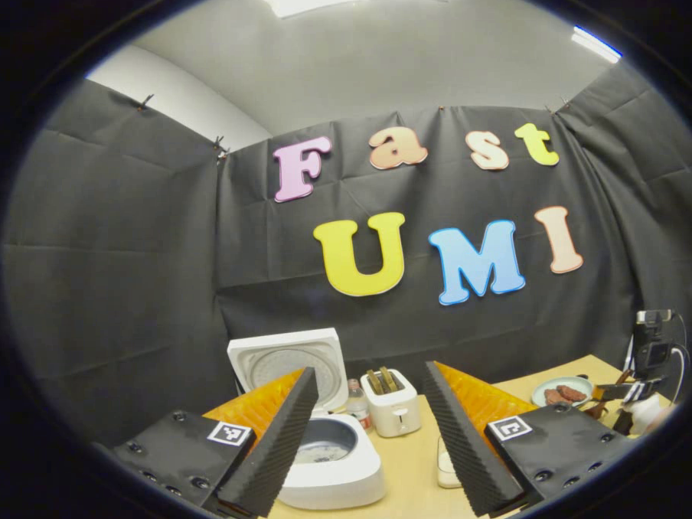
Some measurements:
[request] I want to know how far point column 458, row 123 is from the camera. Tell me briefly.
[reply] It's 89.3 cm away.
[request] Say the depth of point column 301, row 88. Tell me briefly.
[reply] It's roughly 197.1 cm from the lens.
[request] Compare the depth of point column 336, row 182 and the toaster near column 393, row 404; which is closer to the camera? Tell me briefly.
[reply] The toaster near column 393, row 404 is closer to the camera.
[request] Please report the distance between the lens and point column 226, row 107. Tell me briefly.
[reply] It's roughly 193.8 cm from the lens.
